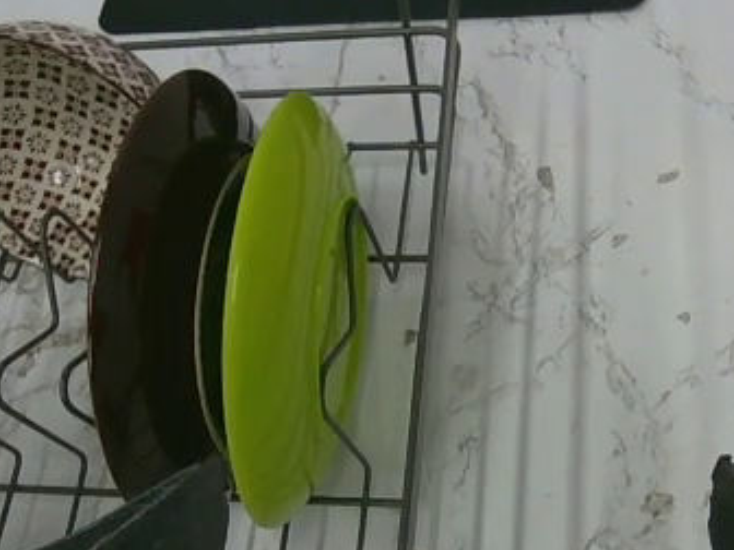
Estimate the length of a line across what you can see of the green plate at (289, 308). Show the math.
Physical span ≈ 14.0 cm
Edge pixels: (280, 523), (311, 97)
Span in the image = √((311 - 280)² + (523 - 97)²) = 427 px
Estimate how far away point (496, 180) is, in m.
0.407
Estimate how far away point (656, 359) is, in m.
0.360
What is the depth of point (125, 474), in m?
0.248
